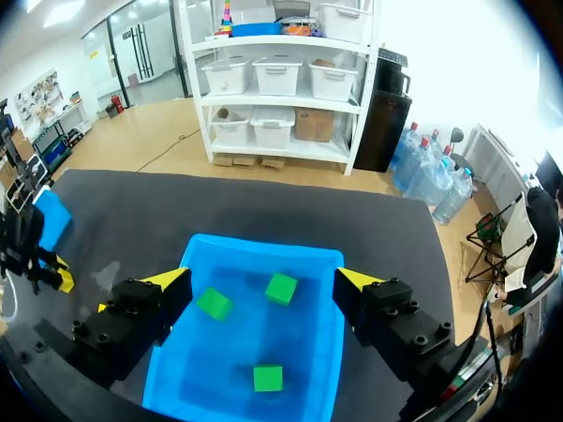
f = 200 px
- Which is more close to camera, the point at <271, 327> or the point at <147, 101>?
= point at <271, 327>
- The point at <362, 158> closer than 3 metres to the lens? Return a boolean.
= True
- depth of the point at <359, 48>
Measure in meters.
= 0.75
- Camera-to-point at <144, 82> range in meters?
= 2.33
